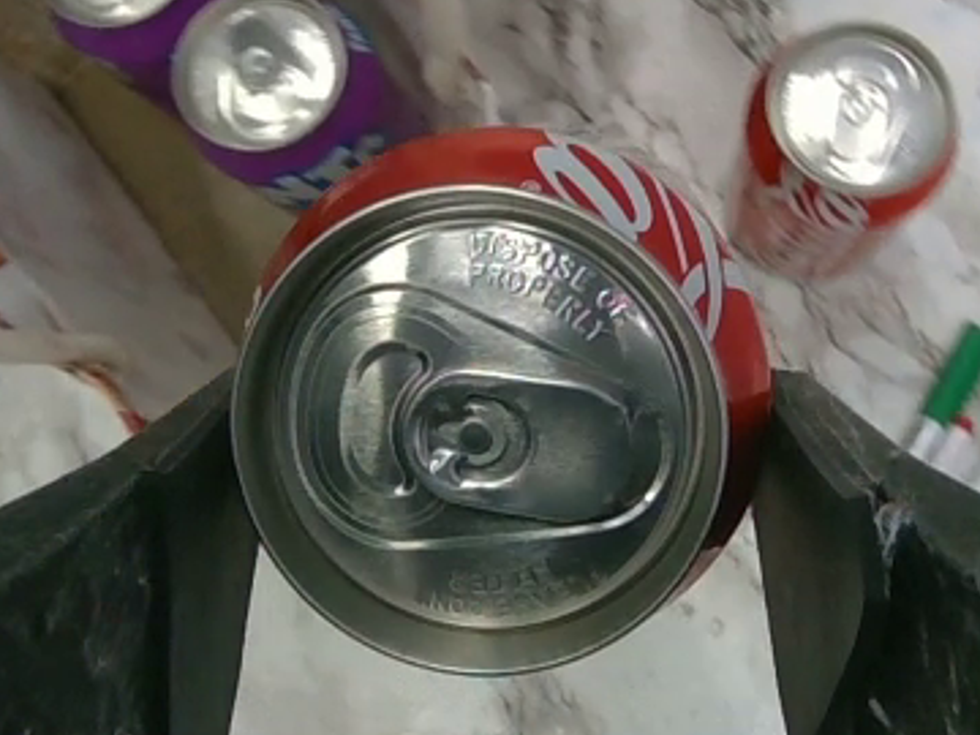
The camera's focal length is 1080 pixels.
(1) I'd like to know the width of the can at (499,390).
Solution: 61 millimetres
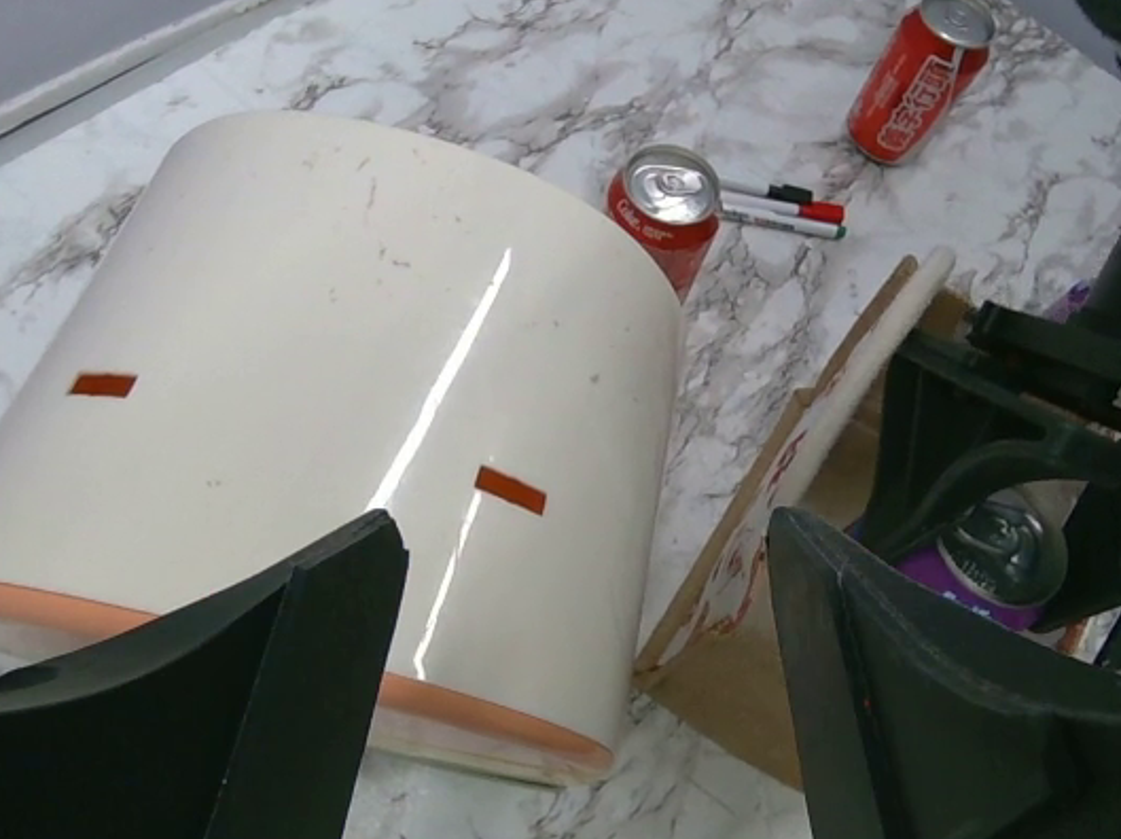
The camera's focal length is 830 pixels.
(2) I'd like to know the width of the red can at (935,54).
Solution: 57 millimetres
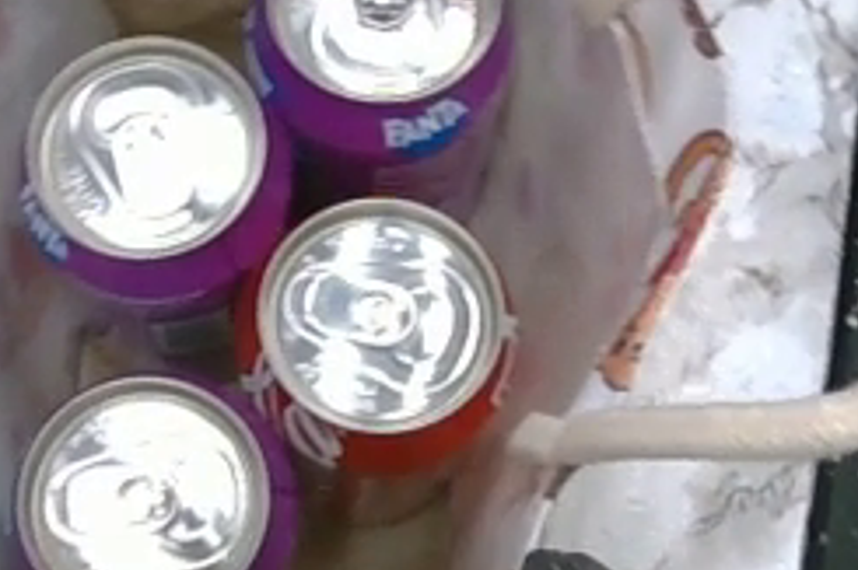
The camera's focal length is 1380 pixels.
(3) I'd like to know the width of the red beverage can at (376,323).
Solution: 61 millimetres
